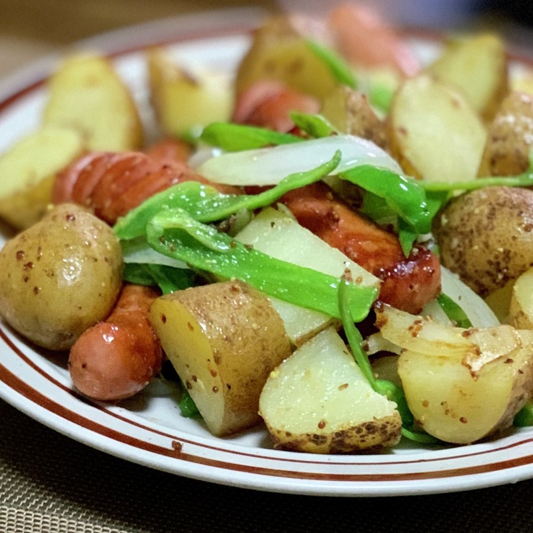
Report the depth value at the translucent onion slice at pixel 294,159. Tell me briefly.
Depth: 35.5 centimeters.

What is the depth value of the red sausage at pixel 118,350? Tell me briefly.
Roughly 32.4 centimeters from the viewpoint.

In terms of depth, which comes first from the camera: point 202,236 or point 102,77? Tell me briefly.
Point 202,236, it seems.

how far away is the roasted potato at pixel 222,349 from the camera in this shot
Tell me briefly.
Somewhere near 31.4 centimeters.

